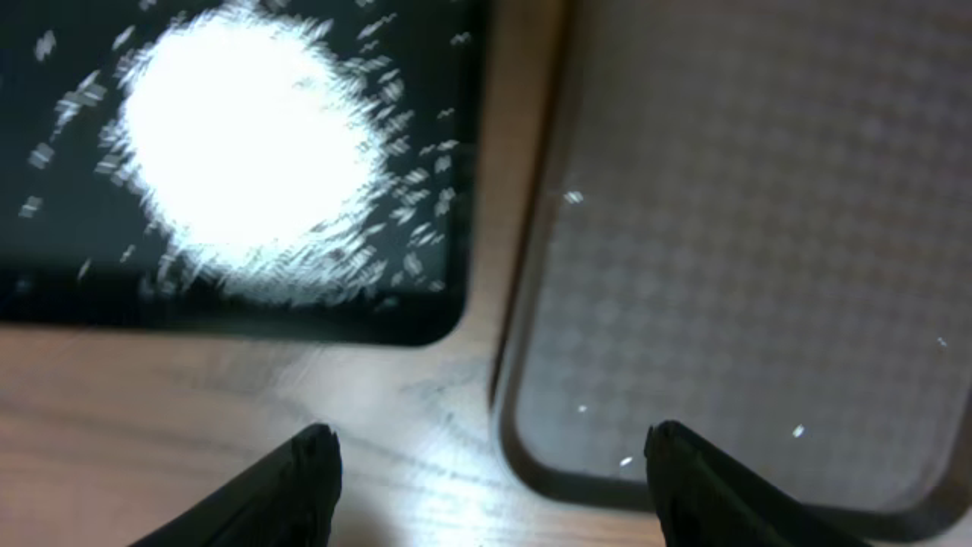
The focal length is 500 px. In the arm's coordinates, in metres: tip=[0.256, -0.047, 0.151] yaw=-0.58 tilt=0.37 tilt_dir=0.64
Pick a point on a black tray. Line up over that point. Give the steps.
Black tray: pixel (85, 225)
Going straight down, the gripper lands at: (447, 310)
Gap right in the picture ≈ -0.168 m
Gap up in the picture ≈ 0.041 m
Picture right, in the arm's axes = (cos(yaw), sin(yaw)) = (cos(-0.58), sin(-0.58)) = (0.836, -0.548)
Picture up, in the arm's axes = (-sin(yaw), cos(yaw)) = (0.548, 0.836)
Move = gap right · picture right + gap up · picture up = -0.168 · (0.836, -0.548) + 0.041 · (0.548, 0.836) = (-0.118, 0.126) m
Goal = tip + move = (0.256, -0.047) + (-0.118, 0.126) = (0.138, 0.079) m
Distance to move = √((-0.118)² + 0.126²) = 0.173 m
Lined up to begin with (within 0.02 m)? 0.173 ≥ 0.02, so no
